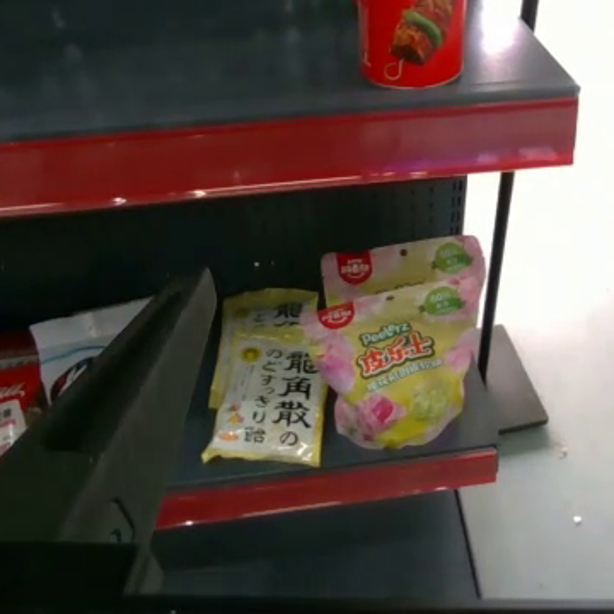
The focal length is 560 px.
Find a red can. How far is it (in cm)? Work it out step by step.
Position in the image: (410, 28)
Opposite edges: (362, 44), (463, 44)
Size in the image = 463 - 362 = 101 px
Actual size ≈ 5.9 cm
Depth = focal length * actual size / size in the image = 560 * 5.9 / 101 = 32.7 cm
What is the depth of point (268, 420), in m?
0.65
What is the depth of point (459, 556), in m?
0.94
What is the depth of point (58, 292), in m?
0.77
